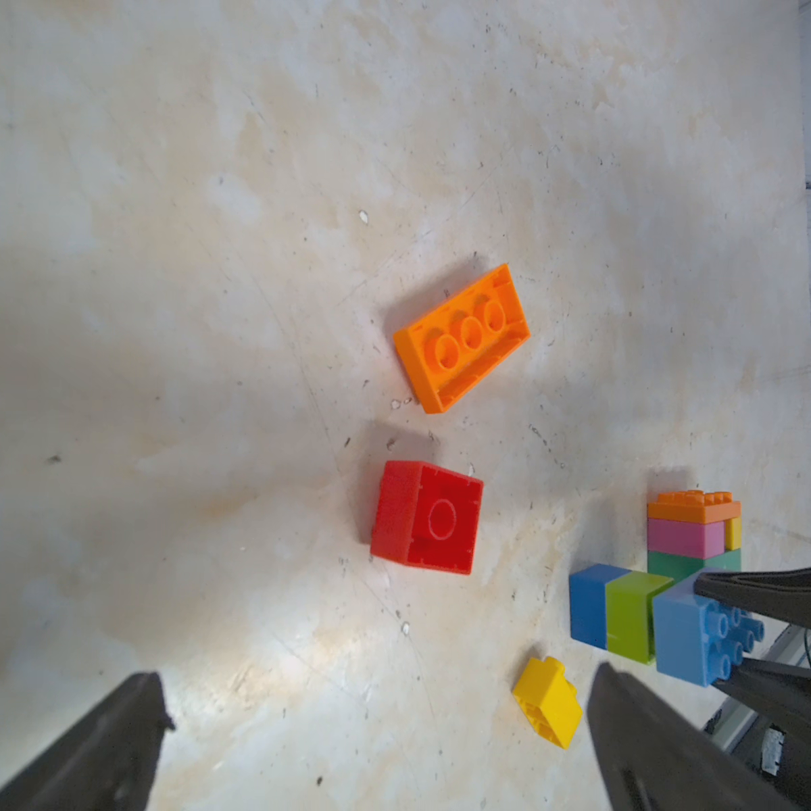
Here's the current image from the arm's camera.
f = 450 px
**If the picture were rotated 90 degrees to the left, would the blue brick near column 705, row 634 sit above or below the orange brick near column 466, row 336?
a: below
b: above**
b

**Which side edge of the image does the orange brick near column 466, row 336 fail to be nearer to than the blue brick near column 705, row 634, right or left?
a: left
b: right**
b

